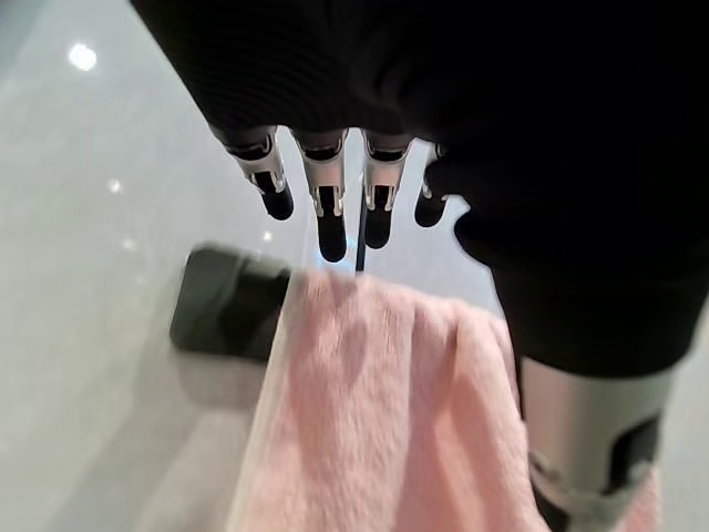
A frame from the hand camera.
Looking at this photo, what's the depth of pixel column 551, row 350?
0.070 m
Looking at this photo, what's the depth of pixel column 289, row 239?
0.254 m
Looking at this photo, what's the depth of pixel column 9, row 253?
0.180 m
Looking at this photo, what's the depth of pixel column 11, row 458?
0.161 m
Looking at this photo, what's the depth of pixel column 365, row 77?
0.060 m
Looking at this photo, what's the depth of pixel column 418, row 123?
0.061 m
